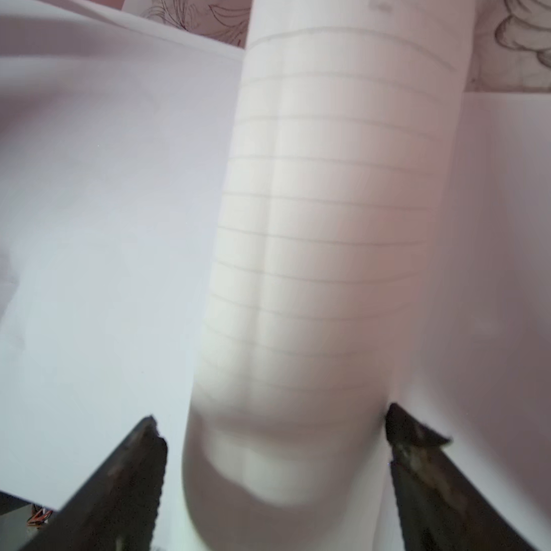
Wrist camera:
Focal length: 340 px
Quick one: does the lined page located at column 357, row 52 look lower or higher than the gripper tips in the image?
Higher.
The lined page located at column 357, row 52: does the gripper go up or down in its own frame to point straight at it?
Up.
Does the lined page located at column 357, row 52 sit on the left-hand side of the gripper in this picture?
No.
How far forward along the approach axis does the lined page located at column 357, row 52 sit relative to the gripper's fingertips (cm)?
~2.2 cm.
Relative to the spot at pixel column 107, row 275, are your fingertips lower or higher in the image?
Lower.
